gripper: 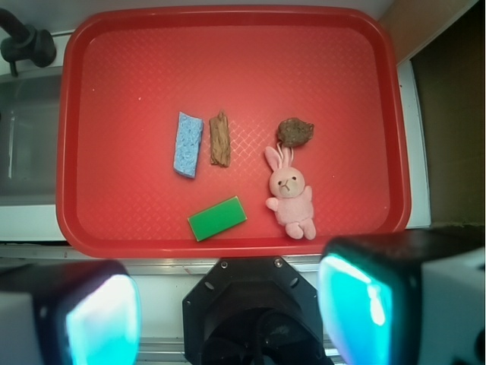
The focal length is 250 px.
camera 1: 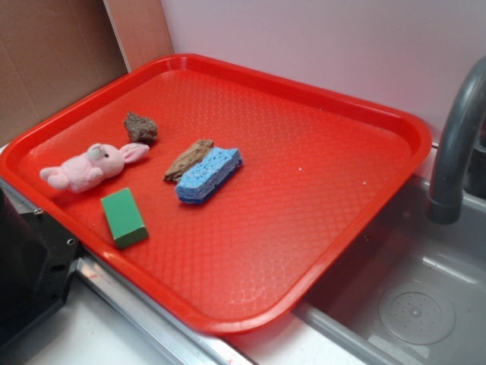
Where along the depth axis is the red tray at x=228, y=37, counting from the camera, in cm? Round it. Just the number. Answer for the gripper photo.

32

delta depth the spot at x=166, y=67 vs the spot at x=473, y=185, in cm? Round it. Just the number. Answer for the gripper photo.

8

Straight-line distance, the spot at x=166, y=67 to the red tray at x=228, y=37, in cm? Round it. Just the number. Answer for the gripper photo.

9

